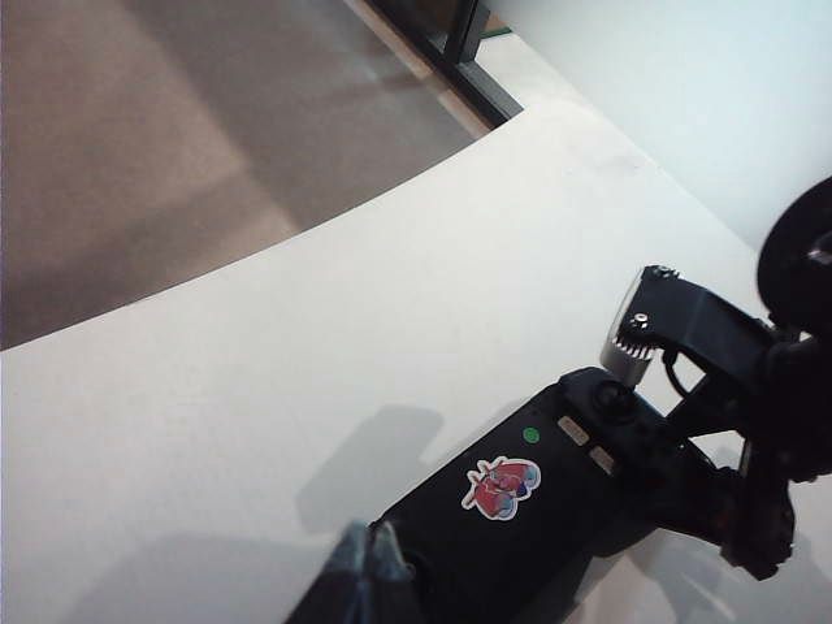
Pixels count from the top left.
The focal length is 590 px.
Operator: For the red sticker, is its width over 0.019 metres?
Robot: Yes.
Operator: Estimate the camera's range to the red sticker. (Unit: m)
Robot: 0.335
